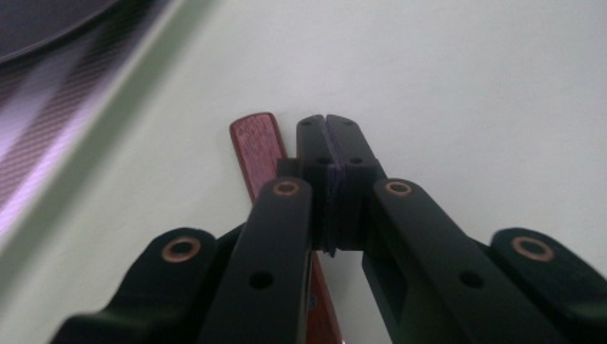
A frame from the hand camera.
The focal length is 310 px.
(1) how far away is the point at 520,194 from the camera in this shot
Solution: 11.1 cm
(2) Does the point at 315,235 lie farther from the camera than the point at 451,126?
Solution: no
(3) Which of the point at 381,20 and the point at 277,198 is at the front, depth-wise?
Solution: the point at 277,198
